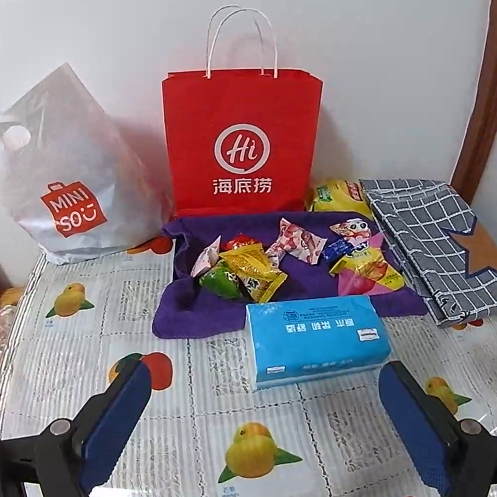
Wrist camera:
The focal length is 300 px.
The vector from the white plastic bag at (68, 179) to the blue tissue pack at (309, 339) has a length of 15.0 inches.
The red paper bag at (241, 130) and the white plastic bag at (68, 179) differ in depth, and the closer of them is the white plastic bag.
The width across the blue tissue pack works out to 3.6 inches.
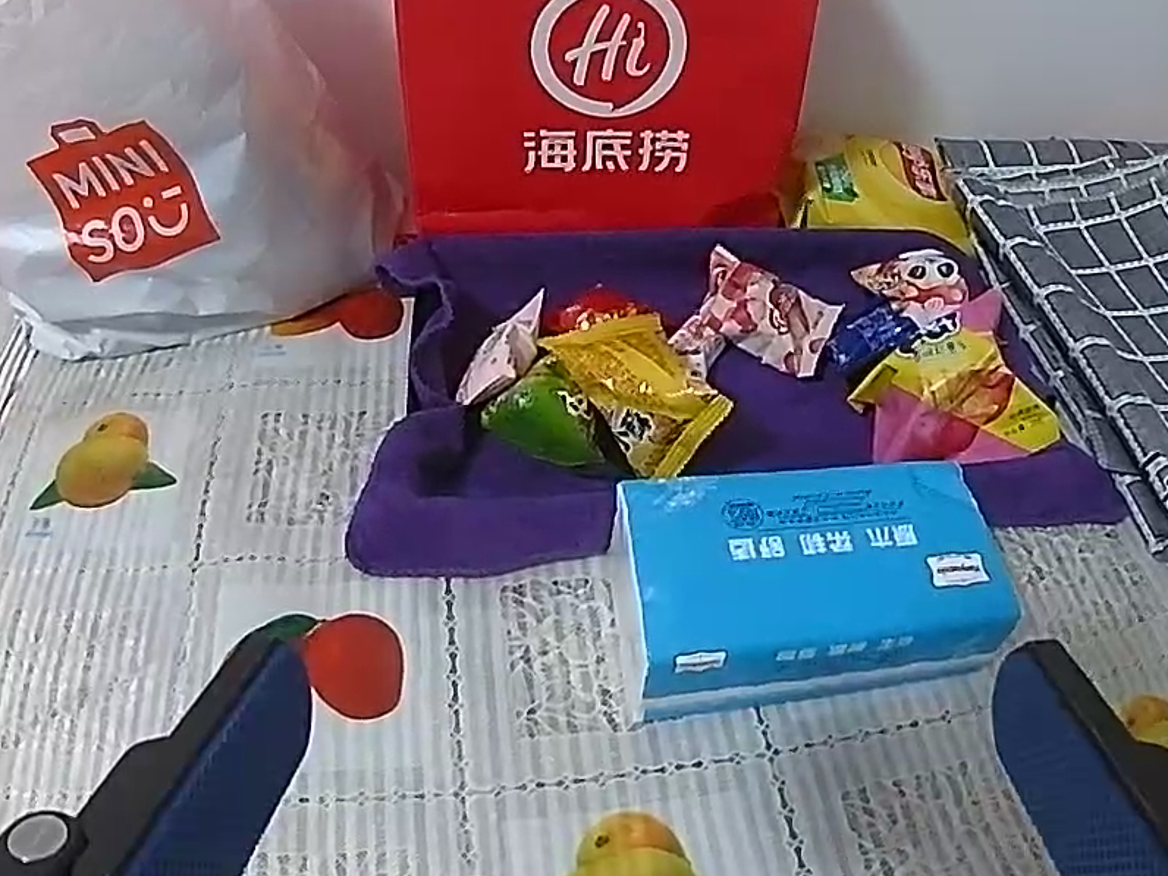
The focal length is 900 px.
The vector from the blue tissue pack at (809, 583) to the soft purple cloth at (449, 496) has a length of 6.9 inches.
